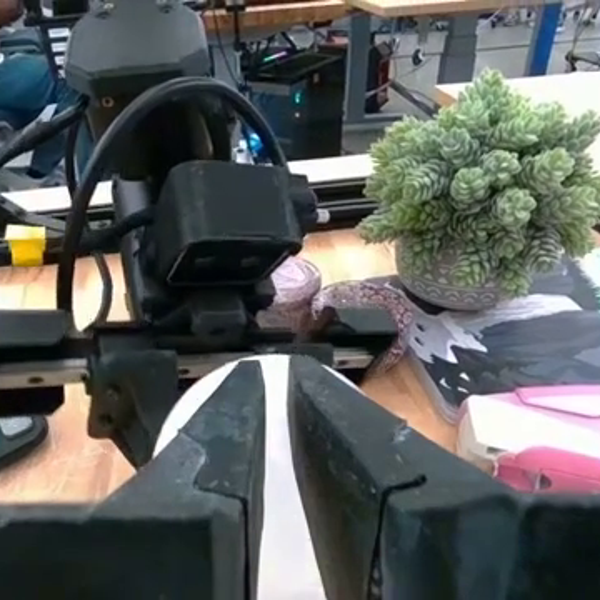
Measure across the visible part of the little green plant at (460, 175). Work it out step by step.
Real size ≈ 13.7 cm
Edges: (379, 141), (590, 229)
Apparent size = √((590 − 379)² + (229 − 141)²) = 229 px
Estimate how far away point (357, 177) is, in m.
0.561
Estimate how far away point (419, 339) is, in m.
0.356
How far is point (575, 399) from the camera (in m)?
0.272
